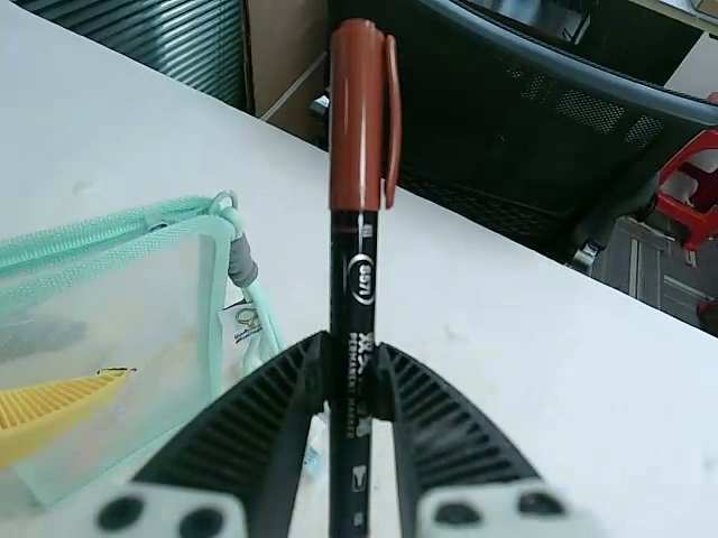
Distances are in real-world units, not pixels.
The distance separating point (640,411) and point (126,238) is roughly forty-six centimetres.
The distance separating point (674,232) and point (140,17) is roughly one hundred eighty-six centimetres.
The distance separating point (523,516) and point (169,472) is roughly six centimetres.
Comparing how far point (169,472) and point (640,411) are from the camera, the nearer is point (169,472).
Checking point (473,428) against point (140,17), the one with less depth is point (473,428).
